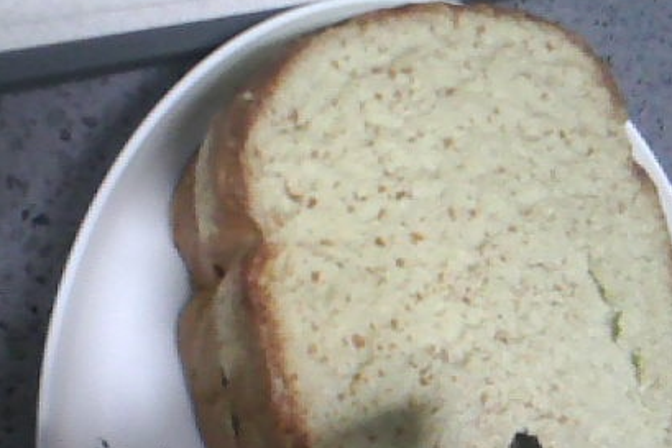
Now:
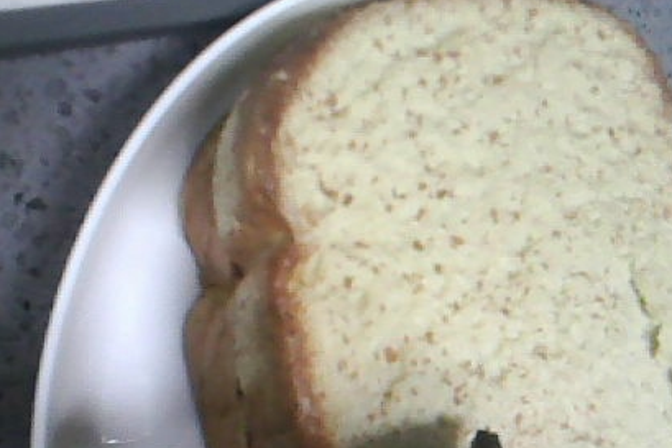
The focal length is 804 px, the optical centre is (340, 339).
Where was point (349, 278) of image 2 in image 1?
[315, 272]
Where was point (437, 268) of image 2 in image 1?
[399, 262]
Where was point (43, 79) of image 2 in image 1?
[45, 109]
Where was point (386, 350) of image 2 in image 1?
[354, 336]
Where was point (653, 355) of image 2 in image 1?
[614, 339]
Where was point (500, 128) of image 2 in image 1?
[453, 135]
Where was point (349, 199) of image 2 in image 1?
[313, 202]
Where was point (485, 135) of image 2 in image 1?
[440, 141]
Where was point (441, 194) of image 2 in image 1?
[399, 195]
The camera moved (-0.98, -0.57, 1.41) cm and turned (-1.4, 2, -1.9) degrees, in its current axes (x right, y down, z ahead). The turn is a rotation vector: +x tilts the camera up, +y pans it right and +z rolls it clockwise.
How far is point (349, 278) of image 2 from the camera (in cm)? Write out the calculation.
In image 1: (315, 272)
Lens distortion: small
Corrected for the turn = (315, 272) rotated by (1.4, -2, 1.9) degrees = (289, 251)
Parallax in x = 289 - 349 = -60 px
Pixels from centre = 289 - 340 = -51 px
Depth = (focal length * move right - pixels from centre * move ahead) / parallax = (804 * (-0.98) - (-51) * 1.41) / (-60) = (-787.92 - (-71.91)) / (-60) = -716.01 / (-60) = 11.9 cm
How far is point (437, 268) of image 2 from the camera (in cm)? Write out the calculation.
In image 1: (399, 262)
Lens distortion: small
Corrected for the turn = (399, 262) rotated by (1.4, -2, 1.9) degrees = (374, 244)
Parallax in x = 374 - 437 = -63 px
Pixels from centre = 374 - 340 = 34 px
Depth = (focal length * move right - pixels from centre * move ahead) / parallax = (804 * (-0.98) - 34 * 1.41) / (-63) = (-787.92 - 47.94) / (-63) = -835.86 / (-63) = 13.3 cm
